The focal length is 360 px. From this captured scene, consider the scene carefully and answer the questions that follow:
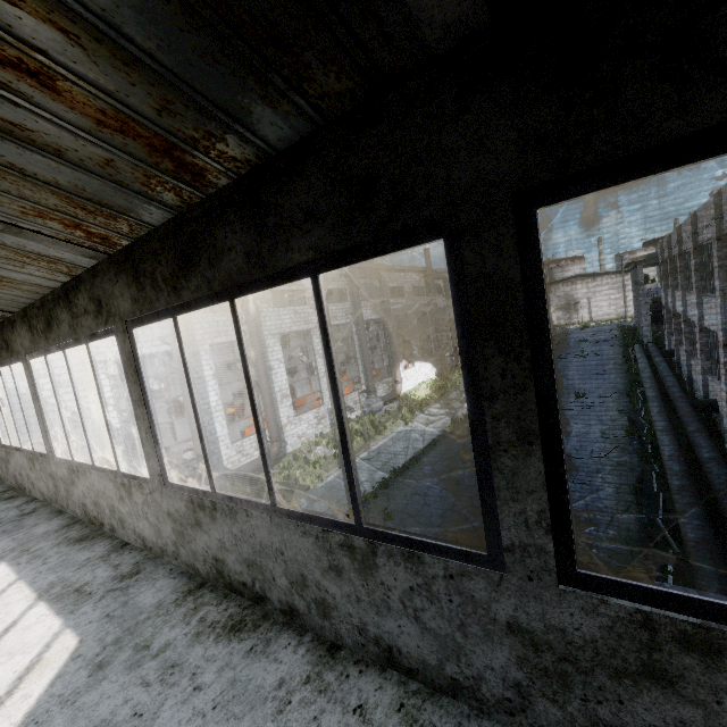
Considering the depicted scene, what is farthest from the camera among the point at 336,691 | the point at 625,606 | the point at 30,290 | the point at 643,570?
the point at 643,570

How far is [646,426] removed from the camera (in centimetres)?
1614

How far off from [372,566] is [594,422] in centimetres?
1965

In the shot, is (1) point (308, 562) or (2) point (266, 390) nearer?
(1) point (308, 562)

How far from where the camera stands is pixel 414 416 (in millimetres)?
23797

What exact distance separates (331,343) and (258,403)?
78cm

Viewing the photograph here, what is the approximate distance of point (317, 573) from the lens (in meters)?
2.30

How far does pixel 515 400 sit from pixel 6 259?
14.2 ft

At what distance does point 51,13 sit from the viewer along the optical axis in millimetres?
1231

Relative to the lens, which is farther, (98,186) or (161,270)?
(161,270)

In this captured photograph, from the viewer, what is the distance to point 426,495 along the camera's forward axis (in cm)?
1352

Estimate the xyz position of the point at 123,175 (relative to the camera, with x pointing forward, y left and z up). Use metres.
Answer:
(2.07, 1.37, 1.07)

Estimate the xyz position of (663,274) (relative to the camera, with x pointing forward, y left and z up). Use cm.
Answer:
(2641, -2183, 648)

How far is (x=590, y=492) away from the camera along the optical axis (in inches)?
469

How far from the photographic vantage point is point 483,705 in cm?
177

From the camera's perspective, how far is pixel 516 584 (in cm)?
156

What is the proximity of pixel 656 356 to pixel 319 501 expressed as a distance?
24.2 metres

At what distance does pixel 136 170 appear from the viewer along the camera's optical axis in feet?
6.66

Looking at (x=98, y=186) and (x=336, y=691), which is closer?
(x=336, y=691)

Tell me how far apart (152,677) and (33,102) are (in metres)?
3.21

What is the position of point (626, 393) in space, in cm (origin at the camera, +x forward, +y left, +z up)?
(2067, -1495, -171)

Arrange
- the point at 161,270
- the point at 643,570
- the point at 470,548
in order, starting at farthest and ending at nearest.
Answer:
the point at 643,570, the point at 161,270, the point at 470,548

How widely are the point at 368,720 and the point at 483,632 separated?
0.78 m
